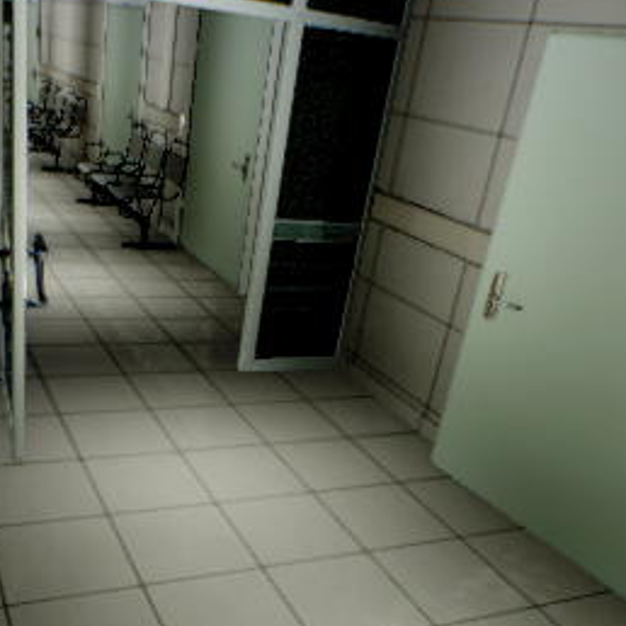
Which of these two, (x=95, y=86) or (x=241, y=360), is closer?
(x=241, y=360)

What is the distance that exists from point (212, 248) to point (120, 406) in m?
3.22

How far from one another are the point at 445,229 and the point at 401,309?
23.5 inches

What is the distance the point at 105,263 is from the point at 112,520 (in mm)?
4148

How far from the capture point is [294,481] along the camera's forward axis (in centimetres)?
372

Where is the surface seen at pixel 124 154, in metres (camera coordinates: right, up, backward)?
(-2.28, 1.81, -9.52)

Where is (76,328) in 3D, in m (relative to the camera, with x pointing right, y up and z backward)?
(-1.63, -0.13, -5.23)

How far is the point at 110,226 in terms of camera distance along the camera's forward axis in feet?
27.2

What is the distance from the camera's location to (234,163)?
673 cm

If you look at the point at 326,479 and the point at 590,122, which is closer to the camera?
the point at 590,122

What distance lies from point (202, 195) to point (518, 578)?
508 centimetres

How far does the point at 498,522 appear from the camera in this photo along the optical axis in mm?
3685

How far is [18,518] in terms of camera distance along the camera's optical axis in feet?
9.86

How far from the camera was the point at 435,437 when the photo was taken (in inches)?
161

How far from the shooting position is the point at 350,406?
187 inches

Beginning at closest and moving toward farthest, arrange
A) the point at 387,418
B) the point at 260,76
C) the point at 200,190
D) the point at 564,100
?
the point at 564,100, the point at 387,418, the point at 260,76, the point at 200,190

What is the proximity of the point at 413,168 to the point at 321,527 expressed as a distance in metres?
2.25

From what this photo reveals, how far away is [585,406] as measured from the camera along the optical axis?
337cm

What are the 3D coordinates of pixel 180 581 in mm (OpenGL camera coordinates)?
(-507, -1029, -2805)

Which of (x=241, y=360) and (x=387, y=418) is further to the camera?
(x=241, y=360)

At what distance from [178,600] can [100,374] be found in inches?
83.8

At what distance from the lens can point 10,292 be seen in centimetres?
338

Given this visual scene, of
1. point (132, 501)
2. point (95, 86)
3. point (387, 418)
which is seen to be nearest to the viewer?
point (132, 501)
